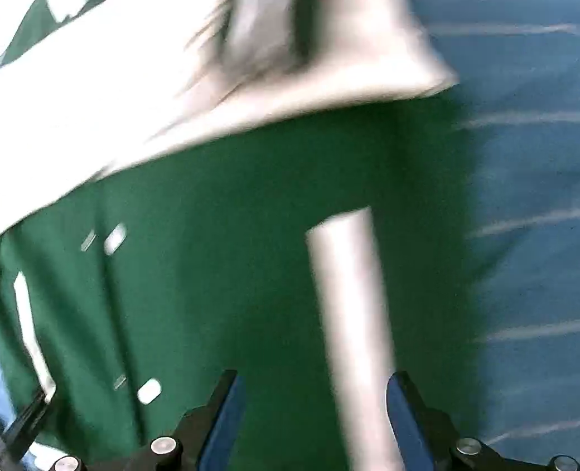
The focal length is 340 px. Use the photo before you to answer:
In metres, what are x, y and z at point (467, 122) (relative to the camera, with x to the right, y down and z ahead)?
(0.106, -0.074, 0.184)

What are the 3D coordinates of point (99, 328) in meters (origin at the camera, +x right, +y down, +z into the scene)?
(-0.187, 0.083, 0.288)

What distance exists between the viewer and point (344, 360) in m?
0.216

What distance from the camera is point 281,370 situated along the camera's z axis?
23.1 centimetres

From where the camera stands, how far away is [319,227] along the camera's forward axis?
21.7cm

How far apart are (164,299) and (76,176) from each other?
157mm

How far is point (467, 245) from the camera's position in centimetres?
18.9

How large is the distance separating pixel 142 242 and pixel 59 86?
22.6 centimetres

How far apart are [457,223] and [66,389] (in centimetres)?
43.2

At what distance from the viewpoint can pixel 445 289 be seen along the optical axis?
0.194m

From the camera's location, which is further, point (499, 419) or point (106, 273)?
point (106, 273)

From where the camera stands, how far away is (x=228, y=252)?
24.0 cm

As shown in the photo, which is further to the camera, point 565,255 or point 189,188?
point 189,188

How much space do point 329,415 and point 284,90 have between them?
22.8 cm

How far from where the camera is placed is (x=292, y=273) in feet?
0.739

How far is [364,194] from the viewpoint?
0.678 feet

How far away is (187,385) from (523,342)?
25.8cm

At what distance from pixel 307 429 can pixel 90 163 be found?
0.978ft

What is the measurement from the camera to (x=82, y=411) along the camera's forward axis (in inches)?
11.98

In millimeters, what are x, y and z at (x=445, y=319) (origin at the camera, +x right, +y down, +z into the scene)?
(97, 50, 194)

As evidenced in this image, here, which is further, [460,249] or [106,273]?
[106,273]
